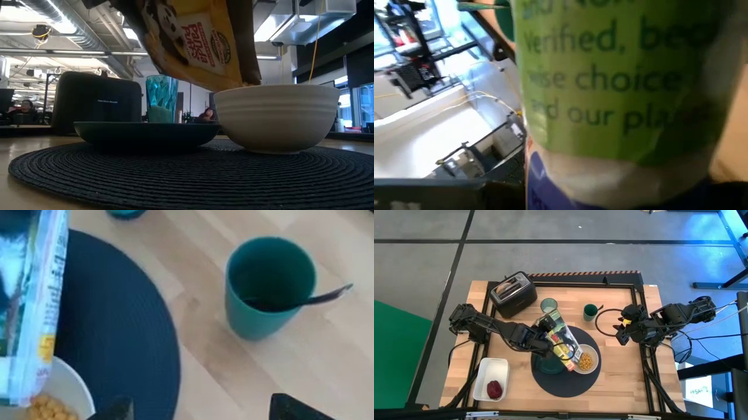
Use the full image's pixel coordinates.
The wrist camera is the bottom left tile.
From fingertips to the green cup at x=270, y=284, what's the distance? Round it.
Approx. 32 cm
